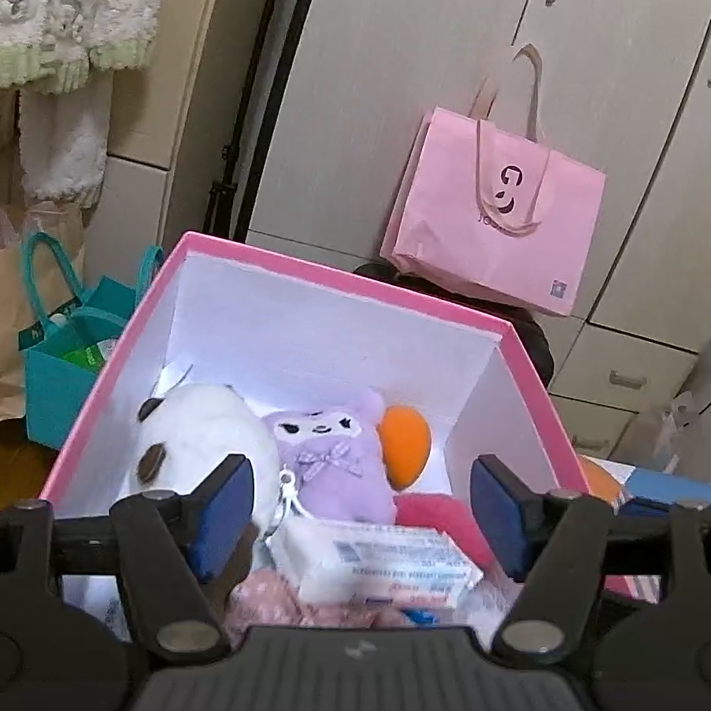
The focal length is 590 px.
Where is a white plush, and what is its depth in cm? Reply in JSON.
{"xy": [193, 435], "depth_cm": 24.1}
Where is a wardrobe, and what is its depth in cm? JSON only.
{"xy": [547, 41], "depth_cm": 85.4}
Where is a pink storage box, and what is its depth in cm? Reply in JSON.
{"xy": [342, 281], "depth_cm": 33.4}
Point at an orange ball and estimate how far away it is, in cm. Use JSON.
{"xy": [407, 440], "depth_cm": 35.1}
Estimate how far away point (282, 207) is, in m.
0.994
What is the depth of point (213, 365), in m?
0.361
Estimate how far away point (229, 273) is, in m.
0.330
